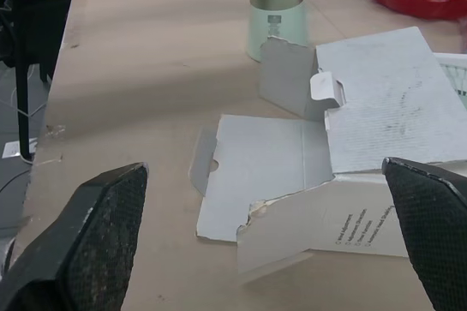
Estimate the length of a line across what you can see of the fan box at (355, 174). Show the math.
True span ≈ 17.0 cm
Endpoints: (345, 41), (362, 253)
Span in the image = √((362 - 345)² + (253 - 41)²) = 213 px
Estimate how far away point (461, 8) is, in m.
0.478
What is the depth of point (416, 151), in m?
0.191
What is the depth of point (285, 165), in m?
0.305
